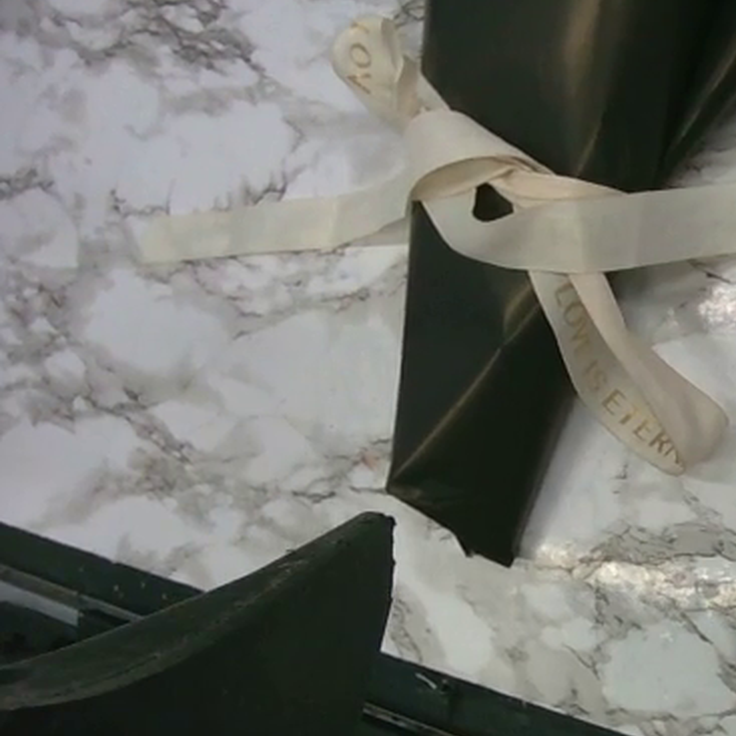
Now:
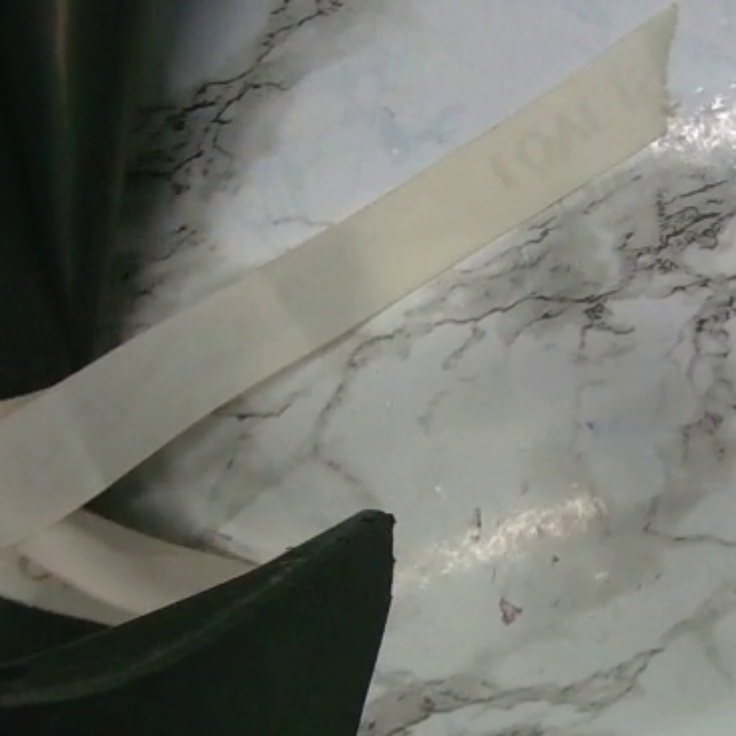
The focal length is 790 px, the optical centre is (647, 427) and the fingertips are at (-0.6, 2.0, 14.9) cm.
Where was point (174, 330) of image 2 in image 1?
[716, 192]
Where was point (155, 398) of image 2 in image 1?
[686, 228]
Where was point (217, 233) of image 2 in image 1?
out of view
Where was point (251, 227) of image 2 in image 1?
out of view
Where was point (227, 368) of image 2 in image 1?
[732, 231]
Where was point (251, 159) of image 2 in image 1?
out of view
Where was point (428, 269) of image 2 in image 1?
out of view
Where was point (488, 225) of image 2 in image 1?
out of view
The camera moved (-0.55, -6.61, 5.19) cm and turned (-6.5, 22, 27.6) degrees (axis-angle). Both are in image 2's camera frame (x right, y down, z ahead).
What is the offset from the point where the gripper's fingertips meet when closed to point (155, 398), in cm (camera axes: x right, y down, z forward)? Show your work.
Same point in image 1: (686, 228)
Lens distortion: small
Without the rotation = (686, 228) rotated by (6.5, -22, -27.6) degrees = (244, 194)
Disparity in y = 194 − 398 = -204 px
Pixels from centre = 194 − 427 = -233 px
Depth = (focal length × move down − pixels from centre × move ahead) ÷ disparity = (790 × (-6.61) − (-233) × 5.19) ÷ (-204) = (-5221.9 − (-1209.27)) ÷ (-204) = -4012.63 ÷ (-204) = 19.7 cm
Right of the camera = (x − centre x) × depth ÷ focal length = (155 − 647) × 19.7 ÷ 790 = -12.3 cm
Down from the camera = (y − centre y) × depth ÷ focal length = (398 − 427) × 19.7 ÷ 790 = -0.7 cm
Offset = (right, down, depth) − fingertips = (-12.3, -0.7, 19.7) − (-0.6, 2.0, 14.9) = (-11.7, -2.7, 4.8) cm
If I closed now, would that point be between the fingertips? no
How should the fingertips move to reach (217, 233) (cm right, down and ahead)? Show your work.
Same point in image 1: out of view, so can't triangulate
Depth by eye ≈ 21.7 cm
Right of the camera = (x − centre x) × depth ÷ focal length = (217 − 647) × 21.7 ÷ 790 = -11.8 cm
Down from the camera = (y − centre y) × depth ÷ focal length = (233 − 427) × 21.7 ÷ 790 = -5.3 cm
Offset = (right, down, depth) − fingertips = (-11.8, -5.3, 21.7) − (-0.6, 2.0, 14.9) = (-11.2, -7.3, 6.8) cm
If I closed now, would that point be between the fingertips? no
